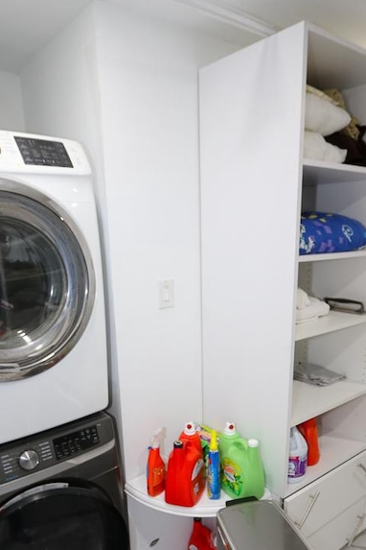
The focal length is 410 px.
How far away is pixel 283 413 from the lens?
4.76 feet

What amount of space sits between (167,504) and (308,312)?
91 cm

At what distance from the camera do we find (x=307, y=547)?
1.15 meters

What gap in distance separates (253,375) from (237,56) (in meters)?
1.14

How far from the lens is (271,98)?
143 cm

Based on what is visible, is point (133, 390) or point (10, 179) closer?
point (10, 179)

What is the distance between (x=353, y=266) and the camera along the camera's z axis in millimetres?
1883

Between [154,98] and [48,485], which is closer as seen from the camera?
[48,485]

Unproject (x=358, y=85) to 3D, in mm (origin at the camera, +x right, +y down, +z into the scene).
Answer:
(742, -774, 1846)

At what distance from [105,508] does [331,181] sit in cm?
166

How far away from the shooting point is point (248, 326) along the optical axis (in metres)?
1.57

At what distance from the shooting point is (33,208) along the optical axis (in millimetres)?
1323

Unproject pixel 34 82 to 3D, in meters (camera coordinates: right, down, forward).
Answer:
(-0.62, -0.79, 1.90)

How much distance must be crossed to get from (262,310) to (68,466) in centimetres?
88

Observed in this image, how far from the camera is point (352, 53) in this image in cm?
153

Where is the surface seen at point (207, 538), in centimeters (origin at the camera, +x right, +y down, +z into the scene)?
(11, 120, 170)

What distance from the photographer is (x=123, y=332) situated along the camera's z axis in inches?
61.0

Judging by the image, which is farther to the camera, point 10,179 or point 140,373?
point 140,373

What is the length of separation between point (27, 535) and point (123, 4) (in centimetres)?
176

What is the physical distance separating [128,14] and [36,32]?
372mm

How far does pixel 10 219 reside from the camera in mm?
1304
